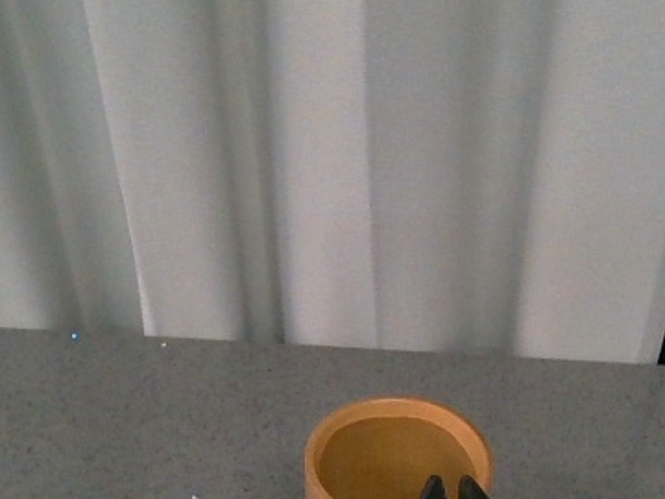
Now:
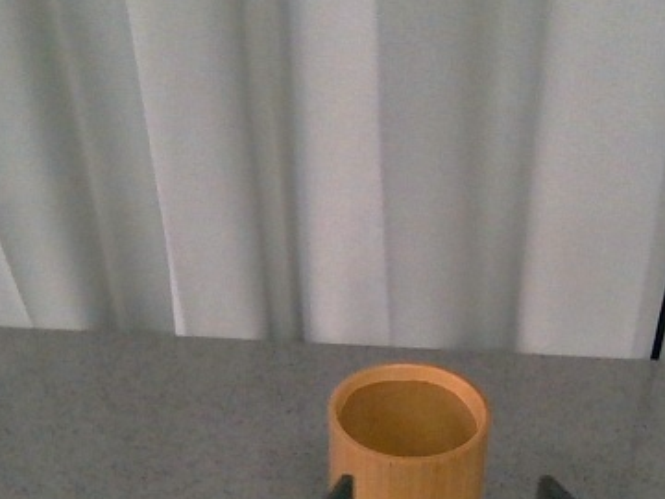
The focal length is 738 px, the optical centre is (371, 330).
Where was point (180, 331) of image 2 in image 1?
[148, 331]
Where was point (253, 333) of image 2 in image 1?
[229, 334]
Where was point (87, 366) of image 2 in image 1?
[46, 373]
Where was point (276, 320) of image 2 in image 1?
[254, 320]
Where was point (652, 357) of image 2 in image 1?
[660, 361]
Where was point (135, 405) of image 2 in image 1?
[97, 419]
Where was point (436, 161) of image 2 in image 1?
[429, 150]
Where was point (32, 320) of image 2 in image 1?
out of view
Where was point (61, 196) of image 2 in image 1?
[14, 185]
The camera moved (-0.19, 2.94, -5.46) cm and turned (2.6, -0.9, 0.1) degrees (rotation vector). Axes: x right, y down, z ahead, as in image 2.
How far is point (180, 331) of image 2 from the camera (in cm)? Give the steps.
In image 1: (148, 331)
Lens distortion: small
With the camera's turn undone = (148, 331) rotated by (-2.6, 0.9, -0.1) degrees = (160, 365)
Disparity in y = 365 - 331 = 34 px
Pixels from centre = 365 - 330 = 35 px
Depth = (focal length · move down - pixels from centre · move ahead) / disparity = (738 · 2.94 - 35 · (-5.46)) / 34 = (2169.72 - (-191.1)) / 34 = 2360.82 / 34 = 69.4 cm
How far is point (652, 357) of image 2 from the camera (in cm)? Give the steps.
In image 1: (660, 361)
Lens distortion: small
With the camera's turn undone = (660, 361) rotated by (-2.6, 0.9, -0.1) degrees = (674, 394)
Disparity in y = 394 - 357 = 37 px
Pixels from centre = 394 - 330 = 64 px
Depth = (focal length · move down - pixels from centre · move ahead) / disparity = (738 · 2.94 - 64 · (-5.46)) / 37 = (2169.72 - (-349.44)) / 37 = 2519.16 / 37 = 68.1 cm
